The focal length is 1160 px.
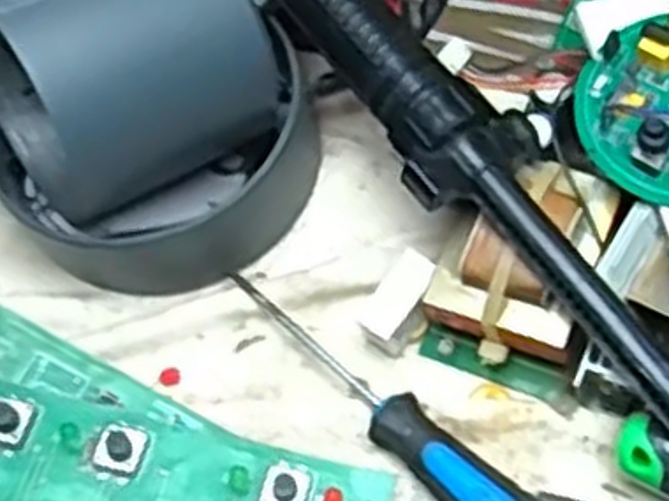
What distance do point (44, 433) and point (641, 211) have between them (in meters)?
0.178

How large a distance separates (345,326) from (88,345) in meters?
0.083

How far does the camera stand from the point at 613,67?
14.00 inches

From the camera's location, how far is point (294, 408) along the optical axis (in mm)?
380

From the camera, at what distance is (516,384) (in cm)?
37.0

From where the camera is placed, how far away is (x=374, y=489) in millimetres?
311

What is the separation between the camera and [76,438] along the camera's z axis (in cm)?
31.5

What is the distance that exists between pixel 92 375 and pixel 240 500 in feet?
0.294

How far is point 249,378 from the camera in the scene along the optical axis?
1.277 feet

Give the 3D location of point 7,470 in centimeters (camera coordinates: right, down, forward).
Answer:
(-8.2, 5.5, 31.1)

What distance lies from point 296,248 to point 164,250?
0.044m

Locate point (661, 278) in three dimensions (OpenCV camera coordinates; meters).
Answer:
(0.097, 0.009, 0.337)

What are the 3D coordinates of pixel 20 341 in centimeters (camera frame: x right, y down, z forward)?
(-9.7, 2.8, 38.1)

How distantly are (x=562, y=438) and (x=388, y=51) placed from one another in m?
0.131

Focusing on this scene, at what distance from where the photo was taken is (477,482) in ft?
1.117

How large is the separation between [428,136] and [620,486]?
12.1 centimetres

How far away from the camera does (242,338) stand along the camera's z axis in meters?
0.397

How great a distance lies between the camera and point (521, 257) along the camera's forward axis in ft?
1.126
